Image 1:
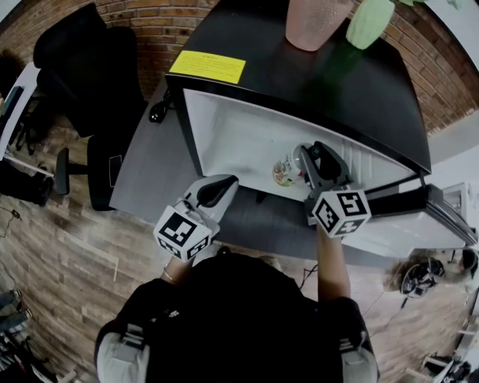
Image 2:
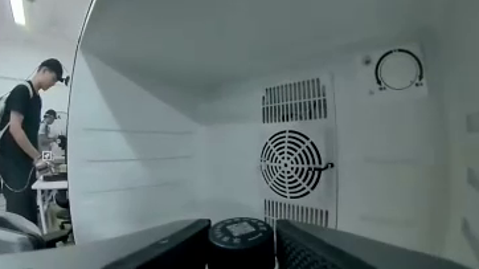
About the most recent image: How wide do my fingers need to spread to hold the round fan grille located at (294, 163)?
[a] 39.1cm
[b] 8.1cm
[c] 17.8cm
b
